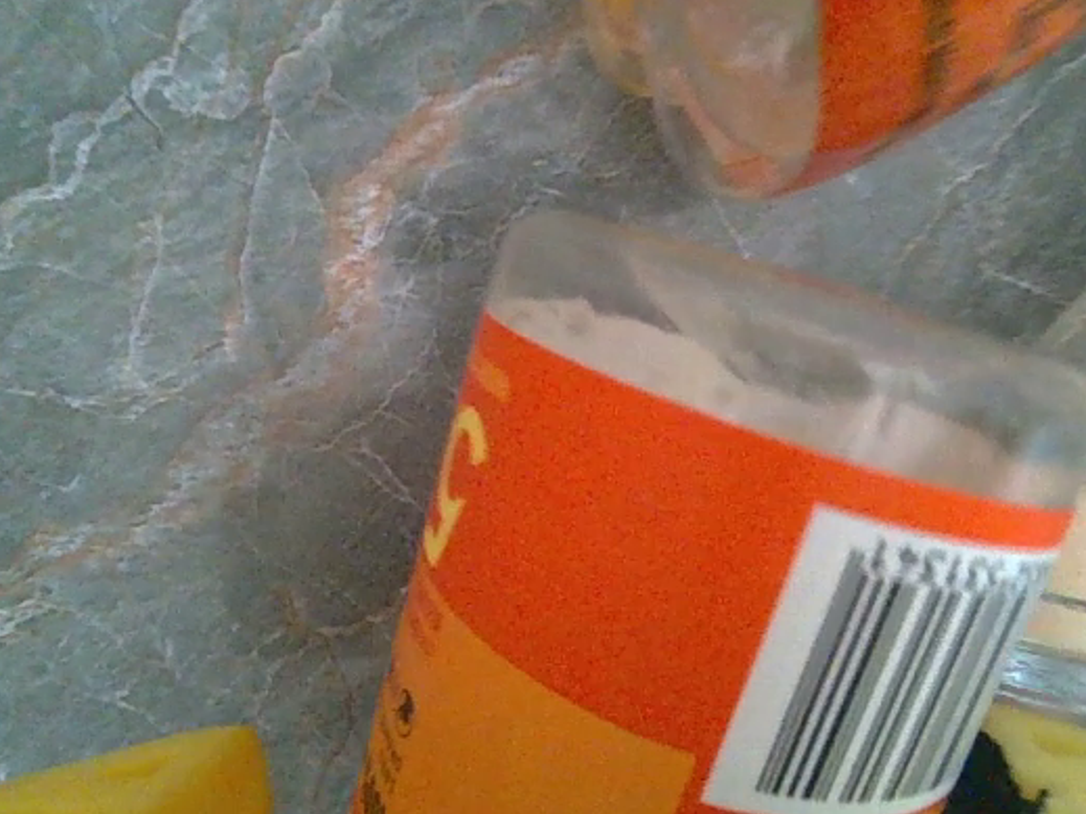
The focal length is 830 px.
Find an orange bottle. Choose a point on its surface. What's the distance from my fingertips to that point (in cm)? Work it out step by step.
Where the fingertips would meet: pixel (592, 744), depth ~ 9.4 cm
Orange bottle: pixel (614, 647), depth ~ 5.9 cm
Forward = object depth - fingertip depth = 5.9 - 9.4 = -3.5 cm
Right of the fingertips ~ 0.1 cm
Down from the fingertips ~ -2.0 cm
Total distance = sqrt(forward**2 + right**2 + down**2) = sqrt((-3.5)**2 + 0.1**2 + (-2.0)**2) = 4.0 cm
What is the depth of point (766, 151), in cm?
6.6
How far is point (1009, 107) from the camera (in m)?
0.108
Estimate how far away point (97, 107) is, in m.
0.099
